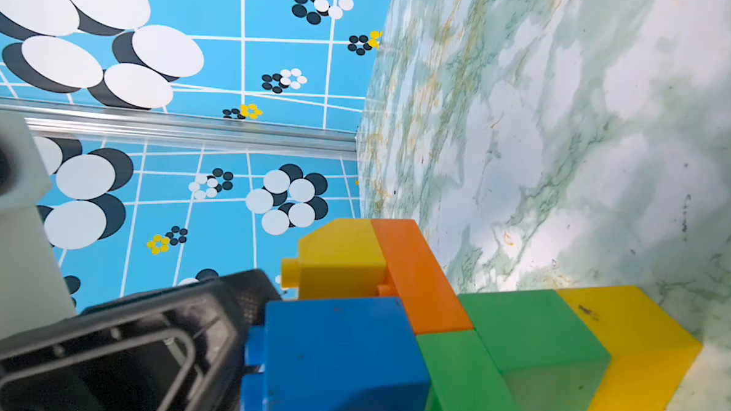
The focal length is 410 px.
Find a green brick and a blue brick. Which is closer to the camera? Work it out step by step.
Green brick: at (551, 359), depth ≈ 11.2 cm
Blue brick: at (333, 400), depth ≈ 9.0 cm
Compare the depths: 9.0 < 11.2
Closer: blue brick
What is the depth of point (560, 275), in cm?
20.2
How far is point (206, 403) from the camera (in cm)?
10.7
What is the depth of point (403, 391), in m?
0.09
